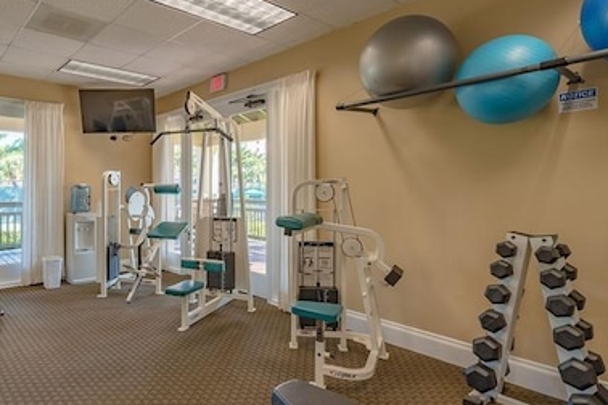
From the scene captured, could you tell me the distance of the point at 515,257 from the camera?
267 cm

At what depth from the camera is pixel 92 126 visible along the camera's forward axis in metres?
4.65

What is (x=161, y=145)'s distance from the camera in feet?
20.0

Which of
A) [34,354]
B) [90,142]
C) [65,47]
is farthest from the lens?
[90,142]

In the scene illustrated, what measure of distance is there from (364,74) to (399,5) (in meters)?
0.84

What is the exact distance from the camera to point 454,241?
3302 millimetres

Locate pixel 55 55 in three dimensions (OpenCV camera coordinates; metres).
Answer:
(-2.85, -1.69, 3.99)

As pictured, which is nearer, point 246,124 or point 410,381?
point 410,381

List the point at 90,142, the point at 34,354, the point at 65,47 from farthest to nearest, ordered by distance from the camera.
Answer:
the point at 90,142 → the point at 65,47 → the point at 34,354

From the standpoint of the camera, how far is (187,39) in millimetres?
3840

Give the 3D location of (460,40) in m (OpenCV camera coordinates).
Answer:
(1.12, -1.22, 3.18)

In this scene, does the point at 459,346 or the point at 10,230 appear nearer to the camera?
the point at 459,346

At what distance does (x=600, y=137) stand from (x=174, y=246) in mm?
5296

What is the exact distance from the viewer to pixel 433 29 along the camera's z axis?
293 centimetres

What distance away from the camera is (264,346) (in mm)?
3427

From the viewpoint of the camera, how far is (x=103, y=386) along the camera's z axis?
99.5 inches

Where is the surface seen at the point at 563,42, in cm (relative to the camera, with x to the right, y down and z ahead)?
(156, -101, 278)

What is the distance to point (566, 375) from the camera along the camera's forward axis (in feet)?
8.06

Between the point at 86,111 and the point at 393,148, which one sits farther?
the point at 86,111

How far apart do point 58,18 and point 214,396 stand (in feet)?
11.1

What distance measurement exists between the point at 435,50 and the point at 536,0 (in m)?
0.67

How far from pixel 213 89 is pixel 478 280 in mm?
3768

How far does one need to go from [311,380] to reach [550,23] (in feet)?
9.31
